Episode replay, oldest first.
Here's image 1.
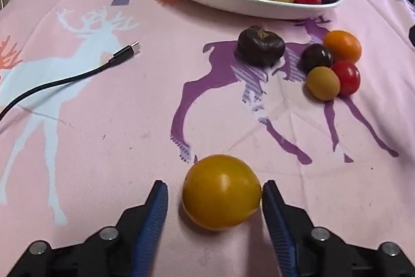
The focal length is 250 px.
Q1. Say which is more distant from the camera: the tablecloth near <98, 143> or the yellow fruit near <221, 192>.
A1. the tablecloth

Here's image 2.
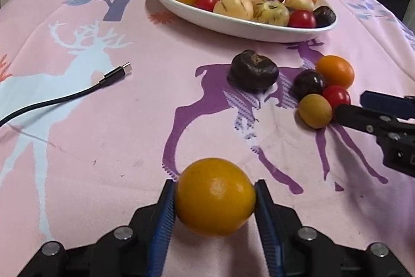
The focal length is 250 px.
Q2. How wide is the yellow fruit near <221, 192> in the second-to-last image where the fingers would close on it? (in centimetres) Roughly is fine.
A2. 4 centimeters

